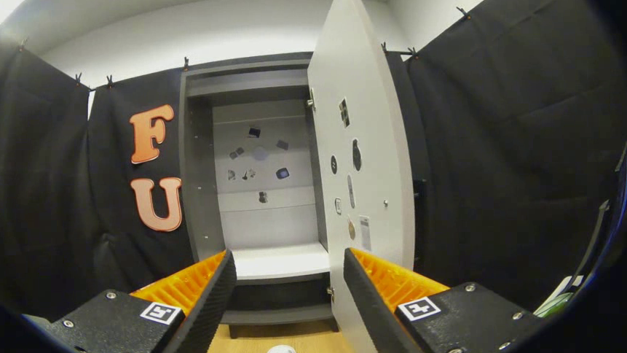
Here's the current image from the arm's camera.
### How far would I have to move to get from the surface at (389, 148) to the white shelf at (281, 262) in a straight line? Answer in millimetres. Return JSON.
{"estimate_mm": 564}

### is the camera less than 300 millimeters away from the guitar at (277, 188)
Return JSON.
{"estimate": null}

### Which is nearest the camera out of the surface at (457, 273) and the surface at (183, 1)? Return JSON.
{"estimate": "surface at (457, 273)"}

